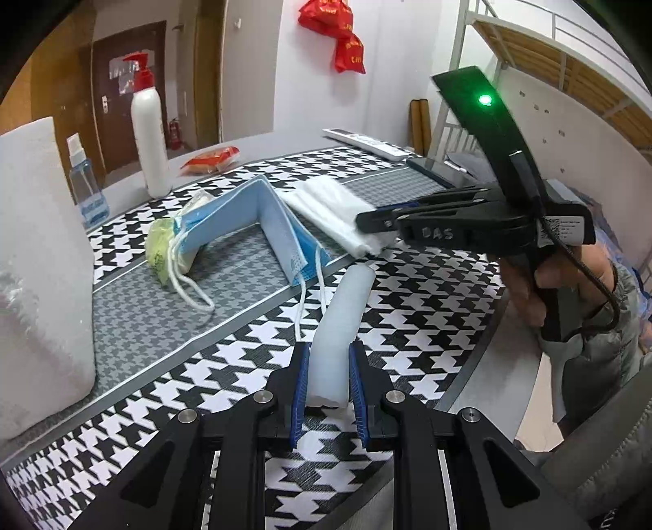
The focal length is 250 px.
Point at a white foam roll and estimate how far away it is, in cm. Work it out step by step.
Pixel: (336, 332)
Edges: (316, 331), (354, 339)
Apparent span = √((354 − 316)² + (339 − 331)²) = 39 px
Physical span ≈ 2.2 cm
Depth = focal length × physical span ÷ apparent span = 250 × 2.2 ÷ 39 = 14.1 cm
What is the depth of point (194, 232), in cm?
15.3
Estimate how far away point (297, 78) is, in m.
1.03
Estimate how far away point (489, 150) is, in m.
0.10
